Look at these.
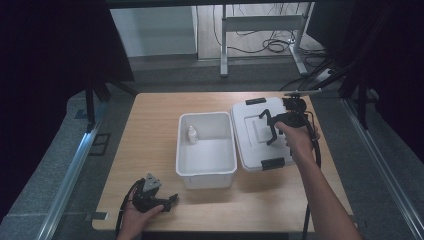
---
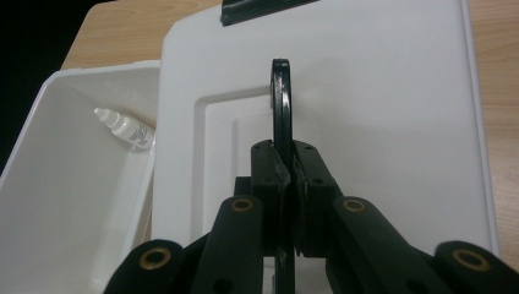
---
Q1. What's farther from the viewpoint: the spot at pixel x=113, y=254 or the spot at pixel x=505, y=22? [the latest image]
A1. It's the spot at pixel x=113, y=254.

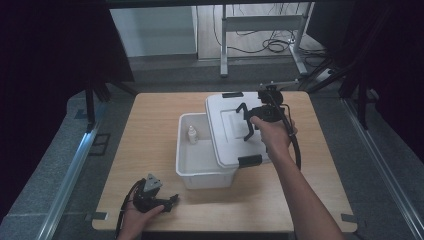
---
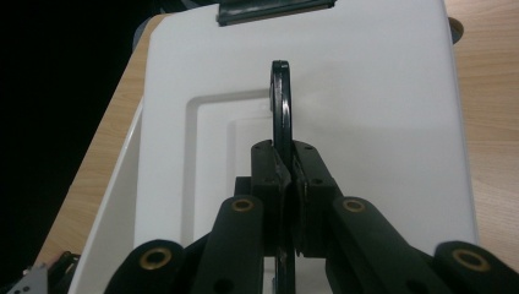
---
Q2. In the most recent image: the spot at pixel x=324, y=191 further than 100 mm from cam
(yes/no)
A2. no

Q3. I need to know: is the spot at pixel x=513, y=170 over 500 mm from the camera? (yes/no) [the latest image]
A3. no

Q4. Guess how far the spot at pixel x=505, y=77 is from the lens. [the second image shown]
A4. Roughly 242 mm from the viewpoint.

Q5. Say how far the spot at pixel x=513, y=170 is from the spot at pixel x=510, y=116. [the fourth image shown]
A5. Roughly 58 mm in a straight line.

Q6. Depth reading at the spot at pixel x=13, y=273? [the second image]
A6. Somewhere near 259 mm.

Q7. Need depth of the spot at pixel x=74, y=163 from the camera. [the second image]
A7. The depth is 306 mm.

